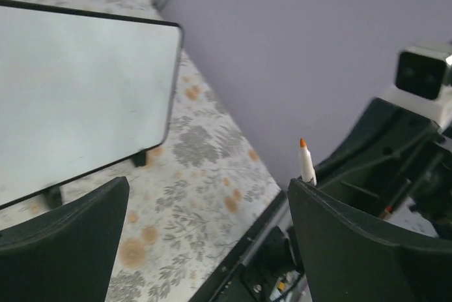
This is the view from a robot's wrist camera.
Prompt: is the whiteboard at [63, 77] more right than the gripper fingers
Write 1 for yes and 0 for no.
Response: 0

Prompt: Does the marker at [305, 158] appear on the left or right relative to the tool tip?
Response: right

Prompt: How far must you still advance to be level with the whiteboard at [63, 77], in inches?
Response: 6.8 inches

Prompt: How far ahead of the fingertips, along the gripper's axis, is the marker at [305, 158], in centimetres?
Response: 4.4 centimetres

